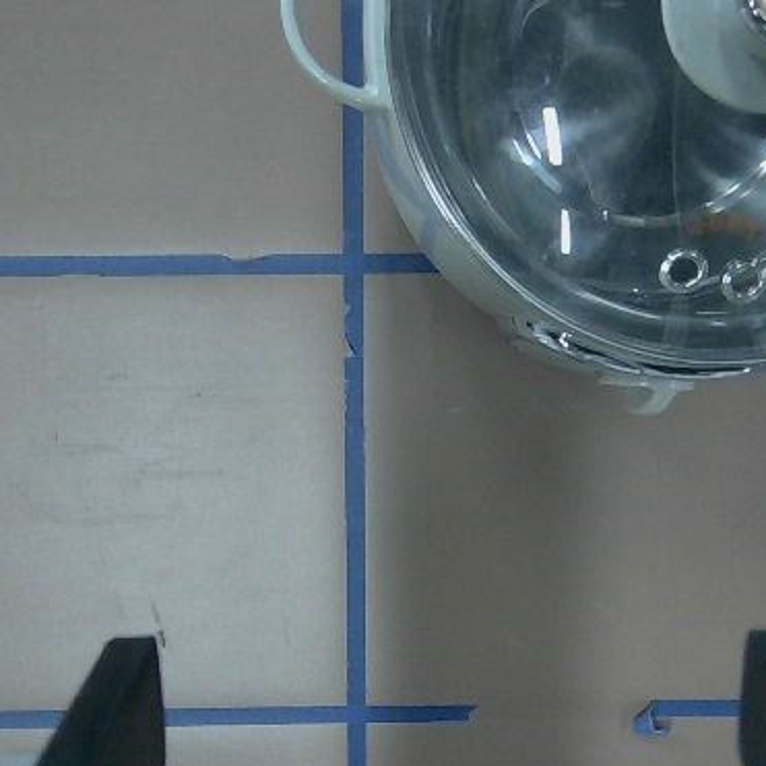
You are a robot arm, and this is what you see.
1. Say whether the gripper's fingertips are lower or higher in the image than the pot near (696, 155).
In the image, the gripper's fingertips appear lower than the pot near (696, 155).
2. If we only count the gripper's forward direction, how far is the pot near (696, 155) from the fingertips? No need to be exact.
Looks like 27 centimeters.
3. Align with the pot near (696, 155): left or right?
The answer is right.
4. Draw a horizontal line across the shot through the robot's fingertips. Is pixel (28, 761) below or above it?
Pixel (28, 761) appears below the robot's fingertips in the shot.
